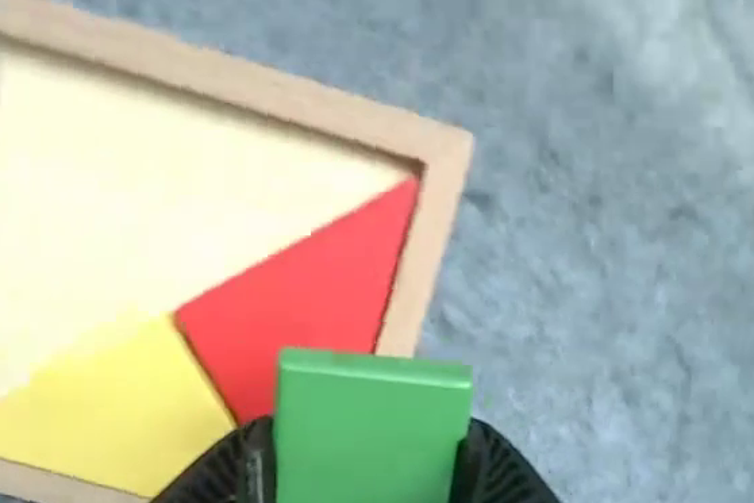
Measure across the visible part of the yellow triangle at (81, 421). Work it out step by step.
Actual size ~ 3.7 cm
Opposite edges: (46, 366), (124, 490)
Apparent size = sqrt((124 - 46)**2 + (490 - 366)**2) = 146 px
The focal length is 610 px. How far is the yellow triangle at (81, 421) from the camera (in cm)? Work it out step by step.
Depth = focal length * actual size / apparent size = 610 * 3.7 / 146 = 15.5 cm
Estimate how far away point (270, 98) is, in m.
0.140
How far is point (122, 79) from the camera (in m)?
0.141
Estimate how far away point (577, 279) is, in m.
0.160
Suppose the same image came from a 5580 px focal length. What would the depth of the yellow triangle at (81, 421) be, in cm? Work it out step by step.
Depth = focal length * actual size / apparent size = 5580 * 3.7 / 146 = 141.4 cm
